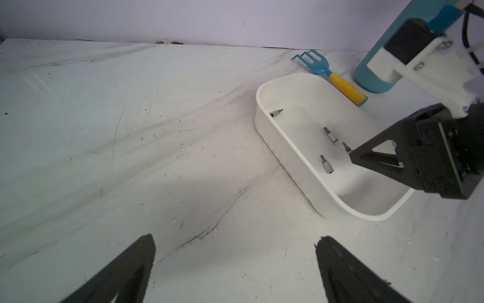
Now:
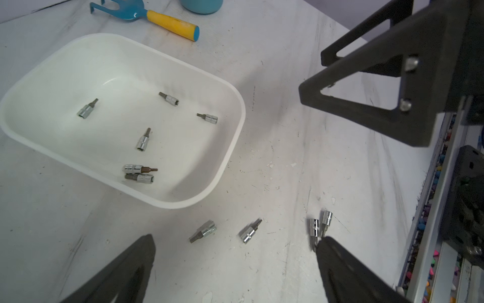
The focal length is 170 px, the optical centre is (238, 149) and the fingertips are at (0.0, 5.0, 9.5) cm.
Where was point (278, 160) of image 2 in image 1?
[418, 243]
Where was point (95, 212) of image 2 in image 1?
[259, 177]
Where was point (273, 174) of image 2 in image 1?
[410, 252]
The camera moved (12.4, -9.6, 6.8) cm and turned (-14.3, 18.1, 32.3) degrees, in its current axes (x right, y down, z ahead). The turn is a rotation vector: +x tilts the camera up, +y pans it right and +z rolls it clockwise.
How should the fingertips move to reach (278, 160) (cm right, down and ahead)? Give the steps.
In image 1: (418, 243)
Lens distortion: small
With the camera's turn undone = (418, 243) rotated by (14.3, -18.1, -32.3) degrees = (334, 113)
Parallax in x = 334 − 278 = 56 px
Pixels from centre = 334 − 238 = 96 px
Depth = (focal length × move right − pixels from centre × move ahead) ÷ parallax = (170 × 12.4 − 96 × 6.8) ÷ 56 = (2108 − 652.8) ÷ 56 = 1455.2 ÷ 56 = 26.0 cm
Right of the camera = (x − centre x) × depth ÷ focal length = (278 − 238) × 26.0 ÷ 170 = 6.1 cm
Down from the camera = (y − centre y) × depth ÷ focal length = (160 − 149) × 26.0 ÷ 170 = 1.7 cm
Offset = (right, down, depth) − fingertips = (6.1, 1.7, 26.0) − (0.0, 5.0, 9.5) = (6.1, -3.3, 16.5) cm
Is that point where the fingertips would close? no
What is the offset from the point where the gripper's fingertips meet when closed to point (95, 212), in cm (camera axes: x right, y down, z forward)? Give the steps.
In image 1: (259, 177)
Lens distortion: small
With the camera's turn undone = (259, 177) rotated by (14.3, -18.1, -32.3) degrees = (207, 136)
Parallax in x = 207 − 95 = 112 px
Pixels from centre = 207 − 238 = -31 px
Depth = (focal length × move right − pixels from centre × move ahead) ÷ parallax = (170 × 12.4 − (-31) × 6.8) ÷ 112 = (2108 − (-210.8)) ÷ 112 = 2318.8 ÷ 112 = 20.7 cm
Right of the camera ≈ -17.3 cm
Down from the camera ≈ 7.2 cm
Offset = (right, down, depth) − fingertips = (-17.3, 7.2, 20.7) − (0.0, 5.0, 9.5) = (-17.3, 2.2, 11.2) cm
Is that point where the fingertips would close? no
